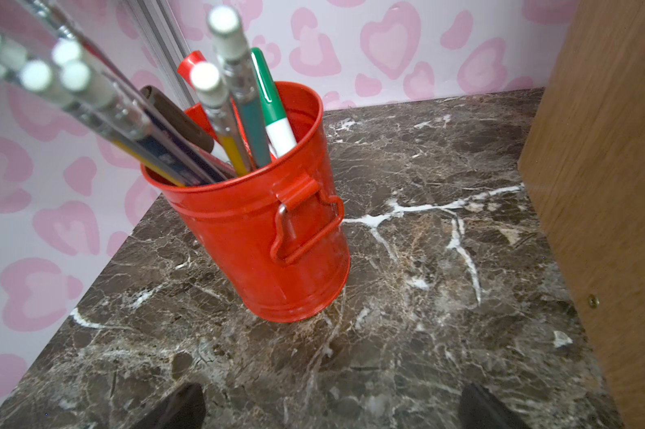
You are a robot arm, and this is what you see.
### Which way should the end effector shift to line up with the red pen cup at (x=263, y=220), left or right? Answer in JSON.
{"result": "left"}

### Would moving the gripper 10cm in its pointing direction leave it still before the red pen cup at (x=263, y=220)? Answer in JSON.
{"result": false}

